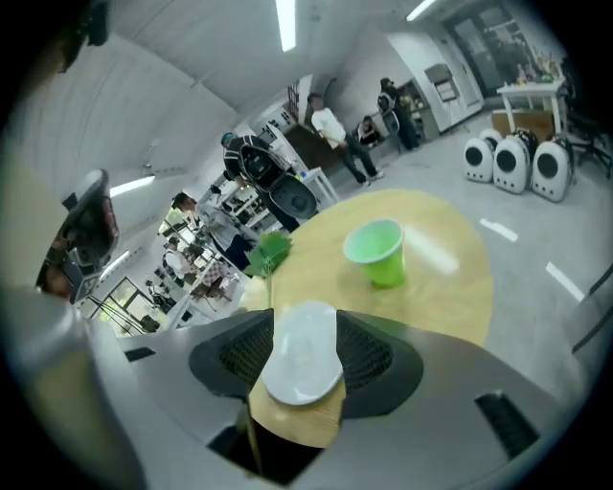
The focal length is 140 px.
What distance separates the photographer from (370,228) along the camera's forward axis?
181 millimetres

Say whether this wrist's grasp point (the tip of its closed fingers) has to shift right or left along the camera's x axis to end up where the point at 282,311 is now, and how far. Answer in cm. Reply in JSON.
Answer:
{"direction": "left", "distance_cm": 4.2}

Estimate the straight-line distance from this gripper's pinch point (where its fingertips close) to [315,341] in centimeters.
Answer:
11.6

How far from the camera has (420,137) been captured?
2169 mm

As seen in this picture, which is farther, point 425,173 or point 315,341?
point 425,173

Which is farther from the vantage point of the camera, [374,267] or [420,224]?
[420,224]

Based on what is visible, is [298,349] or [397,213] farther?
[397,213]

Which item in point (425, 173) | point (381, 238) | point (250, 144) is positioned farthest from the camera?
point (425, 173)

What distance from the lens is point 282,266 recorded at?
16.84 inches

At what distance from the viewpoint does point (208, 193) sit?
110.46 inches

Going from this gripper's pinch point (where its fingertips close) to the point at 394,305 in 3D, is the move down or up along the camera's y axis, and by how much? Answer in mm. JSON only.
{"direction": "down", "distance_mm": 24}

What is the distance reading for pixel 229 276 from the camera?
275.0cm

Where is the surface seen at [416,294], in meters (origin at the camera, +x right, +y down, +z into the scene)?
(0.130, 0.062, 0.142)

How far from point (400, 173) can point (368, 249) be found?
7.742 ft

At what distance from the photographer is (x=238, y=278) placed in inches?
116.38

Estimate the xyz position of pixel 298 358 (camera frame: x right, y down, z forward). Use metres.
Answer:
(-0.011, 0.166, 0.173)

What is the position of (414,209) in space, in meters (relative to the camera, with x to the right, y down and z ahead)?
(0.213, -0.065, 0.243)

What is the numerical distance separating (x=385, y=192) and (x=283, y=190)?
103.4 cm

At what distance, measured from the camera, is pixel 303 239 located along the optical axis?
0.475m

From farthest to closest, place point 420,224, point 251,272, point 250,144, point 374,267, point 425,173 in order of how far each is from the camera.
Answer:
point 425,173 → point 250,144 → point 251,272 → point 420,224 → point 374,267

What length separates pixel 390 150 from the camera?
287.1 centimetres

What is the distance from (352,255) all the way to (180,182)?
4604mm

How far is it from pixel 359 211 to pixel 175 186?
4549 mm

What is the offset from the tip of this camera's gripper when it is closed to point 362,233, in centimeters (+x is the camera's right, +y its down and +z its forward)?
(8.2, -6.4, 8.0)

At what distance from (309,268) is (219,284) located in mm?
2746

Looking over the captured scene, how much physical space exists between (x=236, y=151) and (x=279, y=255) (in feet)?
3.976

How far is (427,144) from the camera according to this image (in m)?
1.986
